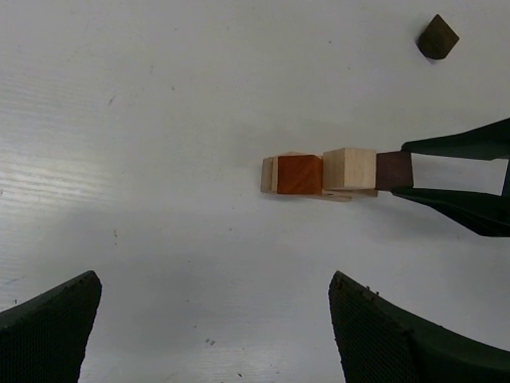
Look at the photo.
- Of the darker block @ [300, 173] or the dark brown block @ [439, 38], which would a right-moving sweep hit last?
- the dark brown block
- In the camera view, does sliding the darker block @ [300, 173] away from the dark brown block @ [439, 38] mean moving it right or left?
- left
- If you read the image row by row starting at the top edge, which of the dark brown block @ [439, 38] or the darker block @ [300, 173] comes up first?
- the dark brown block
